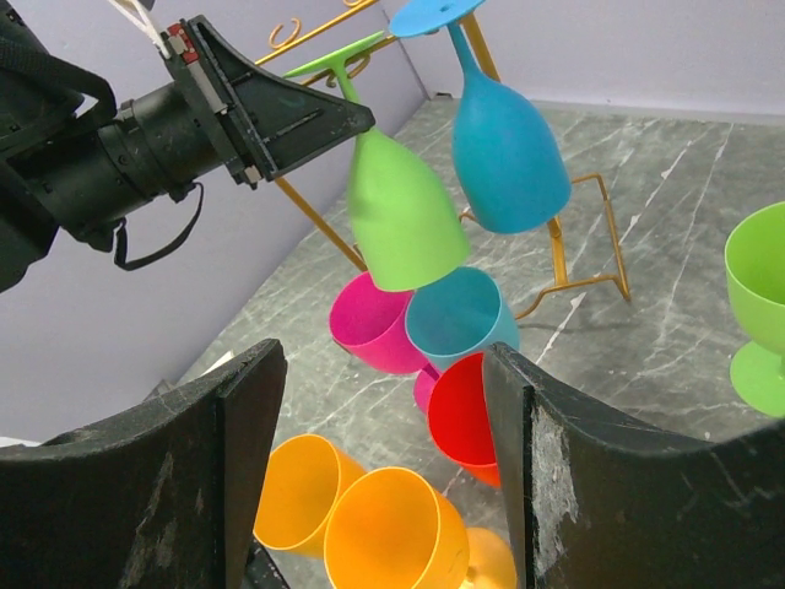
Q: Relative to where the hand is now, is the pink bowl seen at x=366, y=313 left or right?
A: Left.
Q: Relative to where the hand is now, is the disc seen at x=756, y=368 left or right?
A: Right.
